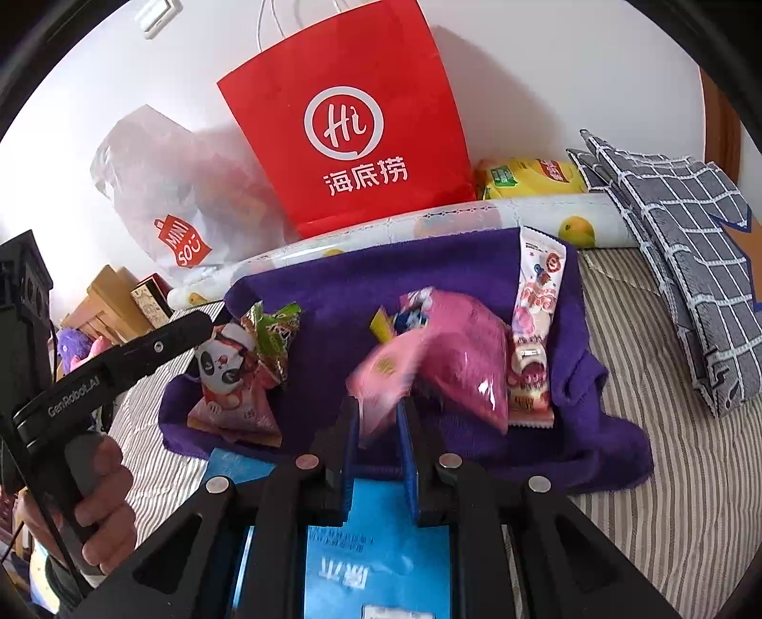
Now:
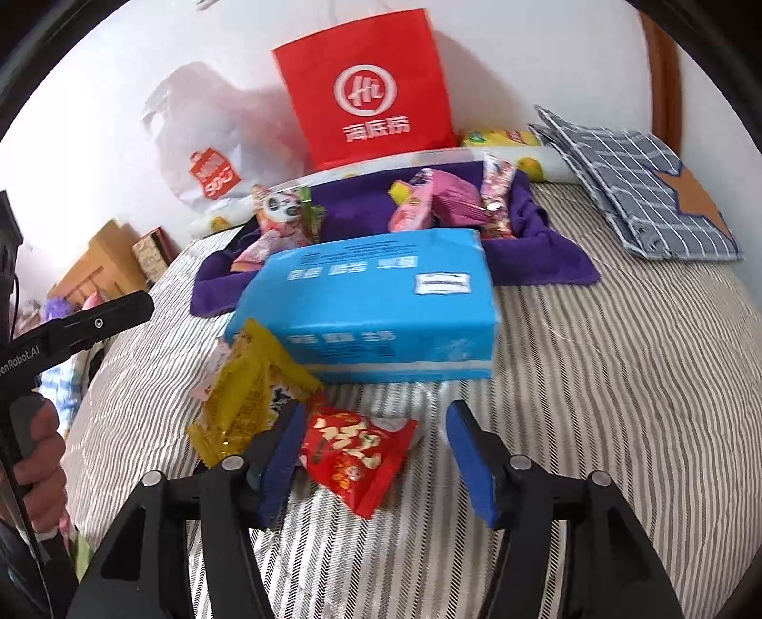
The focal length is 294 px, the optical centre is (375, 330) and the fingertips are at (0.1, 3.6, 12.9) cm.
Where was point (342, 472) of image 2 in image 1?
out of view
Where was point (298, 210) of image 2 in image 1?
[241, 370]
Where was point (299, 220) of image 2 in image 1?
[251, 370]
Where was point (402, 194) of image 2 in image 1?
[384, 333]
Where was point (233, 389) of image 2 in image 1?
out of view
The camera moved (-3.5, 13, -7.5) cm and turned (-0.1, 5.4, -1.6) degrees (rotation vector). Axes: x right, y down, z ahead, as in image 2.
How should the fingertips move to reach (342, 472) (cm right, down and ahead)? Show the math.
Match in image 1: out of view, so can't triangulate
Depth by eye ≈ 12.7 cm
Right of the camera ≈ -1.6 cm
Down from the camera ≈ 6.7 cm
From the fingertips = (right, down, depth) − fingertips = (-1.6, 6.7, 12.7) − (0.1, 3.6, 12.9) = (-1.7, 3.1, -0.2) cm
Between the fingers? no
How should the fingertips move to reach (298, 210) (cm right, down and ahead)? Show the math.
Match in image 1: (241, 370)
Lens distortion: too large to triangulate
Depth by eye ≈ 24.0 cm
Right of the camera ≈ -6.9 cm
Down from the camera ≈ -10.7 cm
From the fingertips = (right, down, depth) − fingertips = (-6.9, -10.7, 24.0) − (0.1, 3.6, 12.9) = (-7.0, -14.3, 11.1) cm
Between the fingers? no
